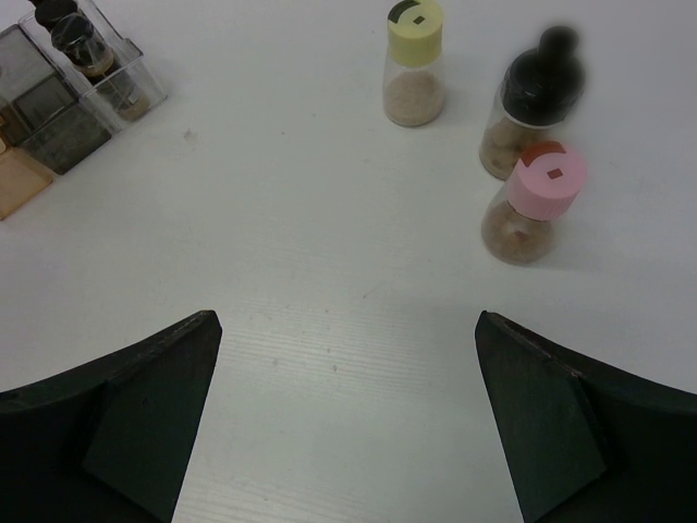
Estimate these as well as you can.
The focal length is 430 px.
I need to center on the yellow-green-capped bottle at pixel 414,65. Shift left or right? right
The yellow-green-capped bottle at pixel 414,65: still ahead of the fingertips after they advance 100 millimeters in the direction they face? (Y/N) Y
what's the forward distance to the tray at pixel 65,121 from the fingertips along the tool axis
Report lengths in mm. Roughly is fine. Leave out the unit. 308
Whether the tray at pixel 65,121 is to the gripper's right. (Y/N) N
